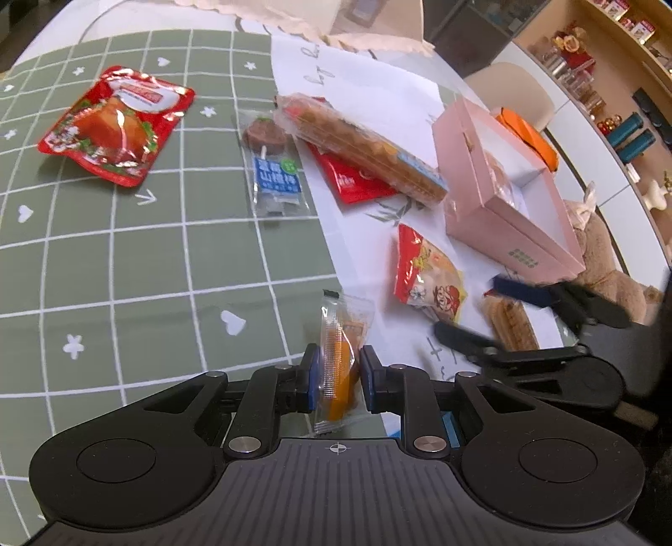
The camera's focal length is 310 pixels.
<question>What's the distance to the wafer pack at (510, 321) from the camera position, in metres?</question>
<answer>about 0.250 metres</answer>
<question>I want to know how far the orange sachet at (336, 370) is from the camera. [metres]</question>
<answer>about 0.134 metres</answer>
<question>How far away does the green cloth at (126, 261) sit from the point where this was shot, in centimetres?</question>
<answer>about 15.7 centimetres</answer>
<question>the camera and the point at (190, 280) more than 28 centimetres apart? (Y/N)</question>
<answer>N</answer>
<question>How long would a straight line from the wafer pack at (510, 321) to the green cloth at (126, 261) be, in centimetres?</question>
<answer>about 30.1 centimetres</answer>
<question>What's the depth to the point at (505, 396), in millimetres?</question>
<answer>about 75 millimetres</answer>
